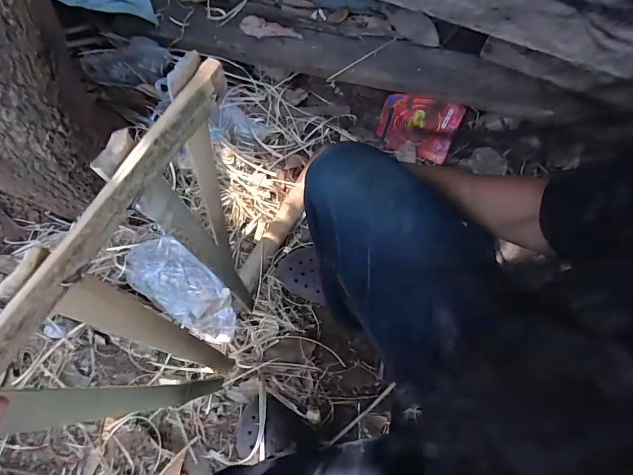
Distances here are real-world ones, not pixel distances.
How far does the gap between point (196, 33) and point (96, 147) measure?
0.400 metres

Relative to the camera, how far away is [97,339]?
788mm

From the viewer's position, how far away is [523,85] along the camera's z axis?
91.9cm

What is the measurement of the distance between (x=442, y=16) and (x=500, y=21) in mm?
108

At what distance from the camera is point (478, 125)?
94.5 cm

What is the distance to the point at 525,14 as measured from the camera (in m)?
0.705

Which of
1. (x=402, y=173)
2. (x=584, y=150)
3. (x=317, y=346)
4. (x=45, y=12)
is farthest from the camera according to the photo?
(x=584, y=150)

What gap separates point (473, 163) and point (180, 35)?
768mm

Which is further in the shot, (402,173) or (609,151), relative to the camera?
(609,151)

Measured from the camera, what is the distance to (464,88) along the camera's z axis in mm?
929

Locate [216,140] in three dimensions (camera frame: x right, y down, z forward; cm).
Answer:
(-23.4, -22.5, 91.8)

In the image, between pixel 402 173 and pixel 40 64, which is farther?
pixel 40 64

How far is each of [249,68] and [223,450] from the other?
0.849 meters

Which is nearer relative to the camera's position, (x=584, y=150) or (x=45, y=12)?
(x=45, y=12)

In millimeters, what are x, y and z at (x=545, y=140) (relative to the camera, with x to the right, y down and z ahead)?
(540, -228, 929)

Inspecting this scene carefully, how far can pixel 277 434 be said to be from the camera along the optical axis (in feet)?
2.313

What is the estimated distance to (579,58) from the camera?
0.732 m

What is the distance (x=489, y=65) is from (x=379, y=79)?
26.3 cm

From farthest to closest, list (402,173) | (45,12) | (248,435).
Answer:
(248,435) → (45,12) → (402,173)

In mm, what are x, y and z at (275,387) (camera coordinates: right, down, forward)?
(-80, 288, 758)

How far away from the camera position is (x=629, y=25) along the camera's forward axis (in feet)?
2.221

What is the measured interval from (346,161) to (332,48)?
59.1cm

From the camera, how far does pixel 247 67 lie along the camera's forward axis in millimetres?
970
